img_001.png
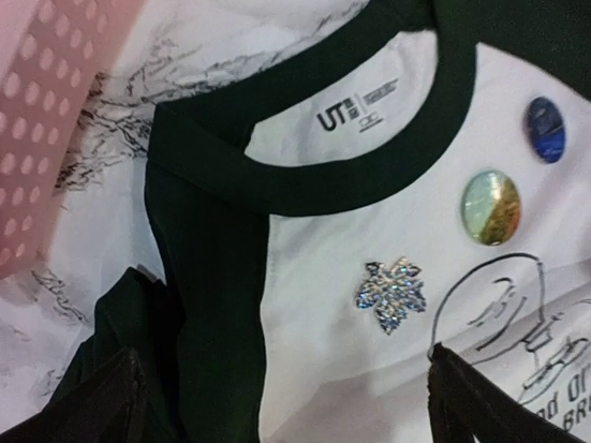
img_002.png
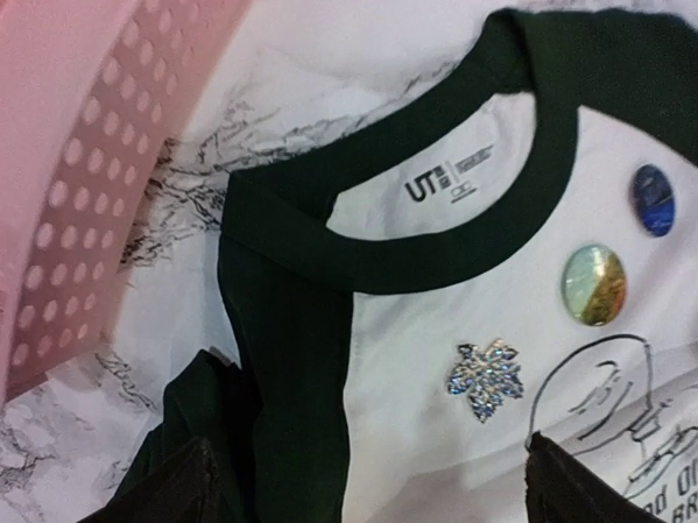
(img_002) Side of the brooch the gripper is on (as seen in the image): left
